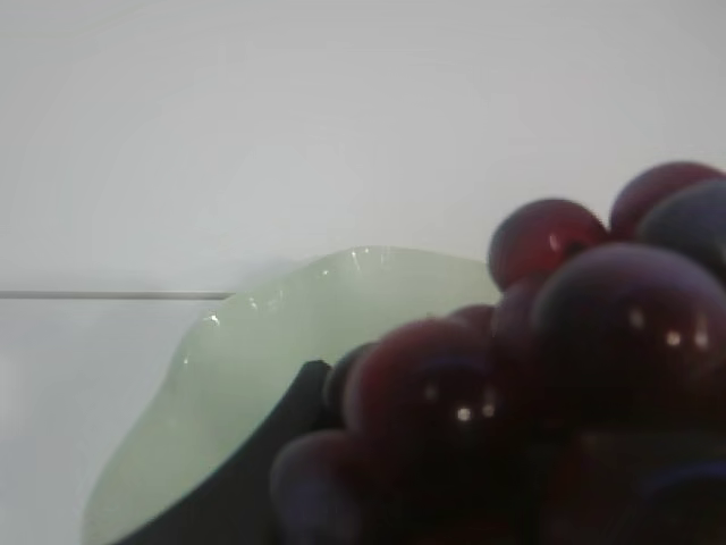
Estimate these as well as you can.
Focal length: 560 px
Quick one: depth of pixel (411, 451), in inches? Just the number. 2.8
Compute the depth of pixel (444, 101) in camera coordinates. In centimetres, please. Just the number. 41.5
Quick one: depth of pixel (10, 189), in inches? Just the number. 12.3
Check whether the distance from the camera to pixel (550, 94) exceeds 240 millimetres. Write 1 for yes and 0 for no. 1
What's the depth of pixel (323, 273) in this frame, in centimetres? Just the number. 24.4
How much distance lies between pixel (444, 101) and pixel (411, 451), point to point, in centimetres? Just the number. 37.5
